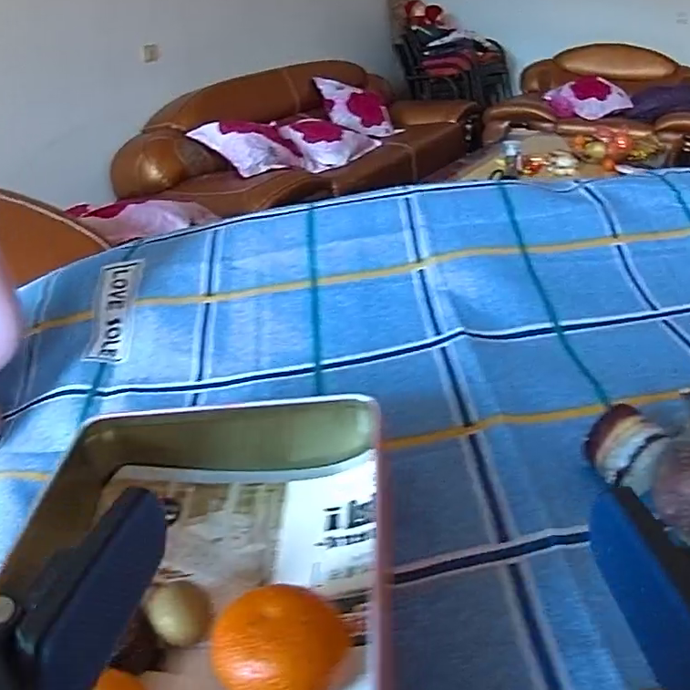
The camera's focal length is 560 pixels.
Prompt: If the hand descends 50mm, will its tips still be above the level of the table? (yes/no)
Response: Yes

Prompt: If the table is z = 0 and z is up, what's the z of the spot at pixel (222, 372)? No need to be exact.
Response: 0mm

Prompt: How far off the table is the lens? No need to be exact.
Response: 187mm

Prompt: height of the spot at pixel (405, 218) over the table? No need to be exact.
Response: 45mm

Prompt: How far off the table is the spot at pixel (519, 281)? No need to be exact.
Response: 16mm

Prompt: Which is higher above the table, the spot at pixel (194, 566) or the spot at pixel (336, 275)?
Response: The spot at pixel (336, 275)

